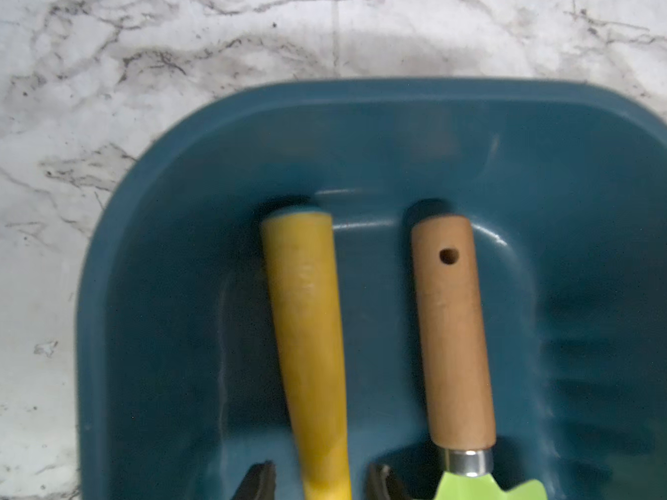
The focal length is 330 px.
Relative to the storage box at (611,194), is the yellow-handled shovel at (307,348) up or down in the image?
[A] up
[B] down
B
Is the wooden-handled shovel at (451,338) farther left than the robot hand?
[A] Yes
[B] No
B
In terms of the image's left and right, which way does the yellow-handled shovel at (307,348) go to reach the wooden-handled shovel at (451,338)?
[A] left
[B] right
B
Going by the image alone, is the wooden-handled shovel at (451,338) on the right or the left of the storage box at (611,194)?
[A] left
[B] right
A
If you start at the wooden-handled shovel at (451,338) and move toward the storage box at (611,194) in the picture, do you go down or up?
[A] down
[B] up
B
